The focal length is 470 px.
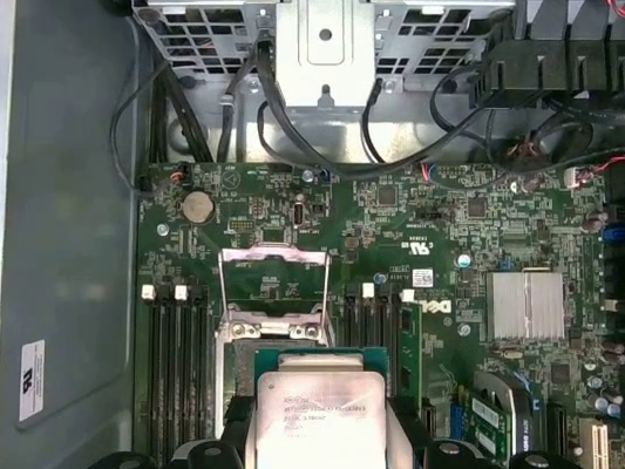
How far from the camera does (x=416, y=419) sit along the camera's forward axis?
13.5 cm

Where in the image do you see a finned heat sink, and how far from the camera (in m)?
(527, 305), 0.292 m

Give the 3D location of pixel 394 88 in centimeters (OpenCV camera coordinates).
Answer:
(5.7, -10.1, 32.4)

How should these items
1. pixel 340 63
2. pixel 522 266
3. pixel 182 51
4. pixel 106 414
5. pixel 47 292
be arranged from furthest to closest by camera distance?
1. pixel 522 266
2. pixel 182 51
3. pixel 106 414
4. pixel 340 63
5. pixel 47 292

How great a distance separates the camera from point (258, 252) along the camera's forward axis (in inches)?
9.93

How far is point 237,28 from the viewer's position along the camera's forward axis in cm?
25.6

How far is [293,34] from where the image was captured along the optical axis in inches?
8.95

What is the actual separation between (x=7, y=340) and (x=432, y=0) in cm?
24.4

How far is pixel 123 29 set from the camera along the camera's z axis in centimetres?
28.0

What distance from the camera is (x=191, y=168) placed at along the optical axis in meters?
0.30

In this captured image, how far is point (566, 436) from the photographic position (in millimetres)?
290

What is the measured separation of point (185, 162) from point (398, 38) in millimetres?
148

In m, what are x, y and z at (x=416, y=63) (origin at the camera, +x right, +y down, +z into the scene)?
(0.067, -0.110, 0.302)

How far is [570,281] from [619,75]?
0.13 m

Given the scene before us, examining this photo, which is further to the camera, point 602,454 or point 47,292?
point 602,454

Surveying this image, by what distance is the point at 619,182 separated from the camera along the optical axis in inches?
11.61

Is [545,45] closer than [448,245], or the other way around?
[545,45]

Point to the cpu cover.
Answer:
(272, 257)

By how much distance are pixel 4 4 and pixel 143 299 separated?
6.89 inches
